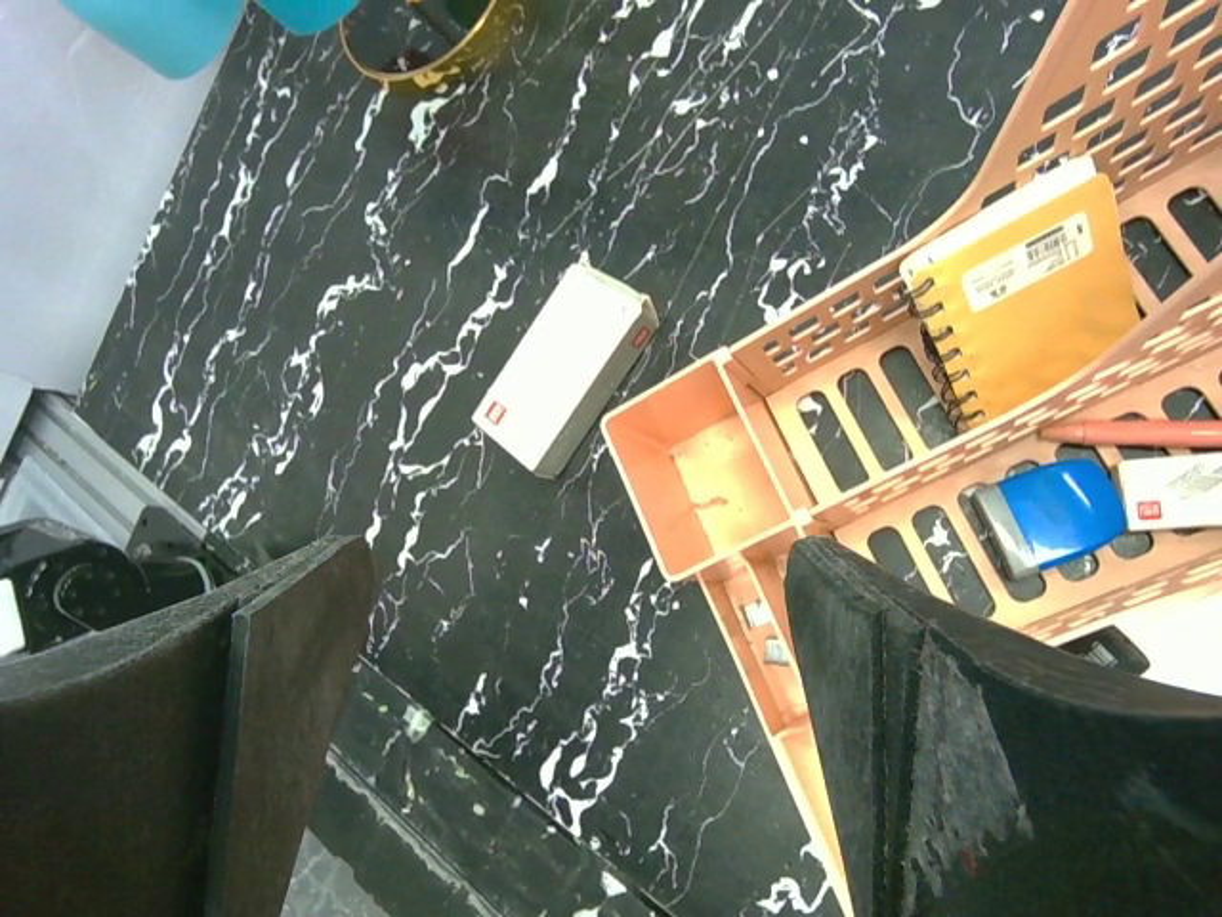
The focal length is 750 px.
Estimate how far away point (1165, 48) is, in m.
0.242
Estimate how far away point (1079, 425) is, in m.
0.335
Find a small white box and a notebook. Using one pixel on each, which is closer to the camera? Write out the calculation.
Small white box: at (548, 396), depth ≈ 43.1 cm
Notebook: at (1020, 295), depth ≈ 30.9 cm
Comparison: 30.9 < 43.1
Closer to the camera: notebook
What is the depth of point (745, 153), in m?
0.438
